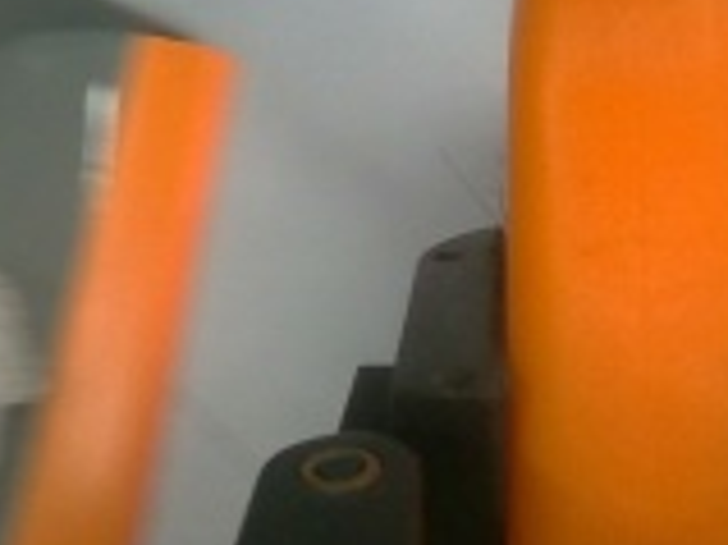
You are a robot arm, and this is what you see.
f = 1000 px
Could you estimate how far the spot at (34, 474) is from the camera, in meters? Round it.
0.16 m
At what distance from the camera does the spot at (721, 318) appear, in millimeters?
80 mm
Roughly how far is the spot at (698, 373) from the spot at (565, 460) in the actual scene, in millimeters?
13 mm
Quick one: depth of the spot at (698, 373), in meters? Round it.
0.08 m
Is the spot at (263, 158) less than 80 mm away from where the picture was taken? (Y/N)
N
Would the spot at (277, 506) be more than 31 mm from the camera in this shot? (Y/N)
Y
